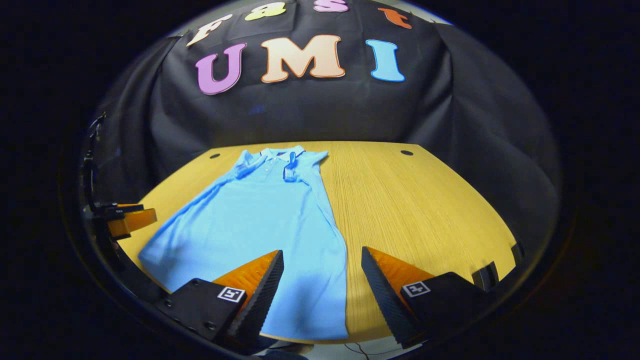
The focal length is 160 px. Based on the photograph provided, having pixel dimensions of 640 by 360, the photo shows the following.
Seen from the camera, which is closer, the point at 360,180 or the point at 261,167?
the point at 360,180

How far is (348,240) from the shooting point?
0.785 ft

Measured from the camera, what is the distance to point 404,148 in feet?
1.994

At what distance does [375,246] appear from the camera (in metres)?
0.224

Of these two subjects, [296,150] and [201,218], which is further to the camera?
[296,150]

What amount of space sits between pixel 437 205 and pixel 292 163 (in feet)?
1.326

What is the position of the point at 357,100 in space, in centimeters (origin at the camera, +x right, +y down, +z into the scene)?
(15.8, -40.4, 58.1)

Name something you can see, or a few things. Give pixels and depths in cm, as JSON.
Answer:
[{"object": "bare table", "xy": [424, 209], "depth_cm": 28.3}, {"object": "shirt", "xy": [264, 225], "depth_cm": 27.1}, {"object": "collar", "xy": [277, 152], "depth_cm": 55.7}]

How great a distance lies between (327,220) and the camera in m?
0.269

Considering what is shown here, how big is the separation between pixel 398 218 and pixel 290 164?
324mm

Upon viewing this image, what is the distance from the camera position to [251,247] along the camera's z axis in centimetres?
22.6

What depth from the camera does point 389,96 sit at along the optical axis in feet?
1.853

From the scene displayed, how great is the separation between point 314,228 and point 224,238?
16.8cm

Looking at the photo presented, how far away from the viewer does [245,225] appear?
0.268m

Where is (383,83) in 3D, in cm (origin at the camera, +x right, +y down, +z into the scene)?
(27.3, -49.9, 52.7)

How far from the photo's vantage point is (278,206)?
0.316 meters

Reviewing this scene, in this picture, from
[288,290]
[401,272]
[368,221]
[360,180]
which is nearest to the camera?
[401,272]

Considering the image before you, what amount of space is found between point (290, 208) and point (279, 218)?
34 mm
